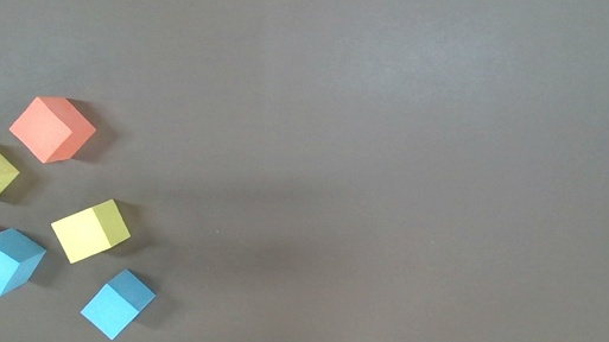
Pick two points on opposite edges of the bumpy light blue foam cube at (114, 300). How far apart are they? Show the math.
Actual span ~ 6.0 cm
Opposite edges: (102, 287), (133, 319)
Span in the image = sqrt((133 - 102)**2 + (319 - 287)**2) = 45 px
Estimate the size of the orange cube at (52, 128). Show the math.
Actual span ~ 7.9 cm
Opposite edges: (30, 150), (74, 107)
Span in the image = sqrt((74 - 30)**2 + (150 - 107)**2) = 62 px
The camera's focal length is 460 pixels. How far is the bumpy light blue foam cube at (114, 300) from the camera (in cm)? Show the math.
Distance from the camera = focal length * actual span / span in the image = 460 * 6.0 / 45 = 61.3 cm
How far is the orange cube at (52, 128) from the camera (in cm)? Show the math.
Distance from the camera = focal length * actual span / span in the image = 460 * 7.9 / 62 = 58.6 cm
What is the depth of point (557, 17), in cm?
58.9
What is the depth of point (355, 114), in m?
0.624
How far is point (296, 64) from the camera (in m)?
0.616
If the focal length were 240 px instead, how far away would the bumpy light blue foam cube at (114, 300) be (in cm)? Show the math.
Distance from the camera = focal length * actual span / span in the image = 240 * 6.0 / 45 = 32.0 cm
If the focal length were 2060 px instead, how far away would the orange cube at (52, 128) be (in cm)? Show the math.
Distance from the camera = focal length * actual span / span in the image = 2060 * 7.9 / 62 = 262.5 cm
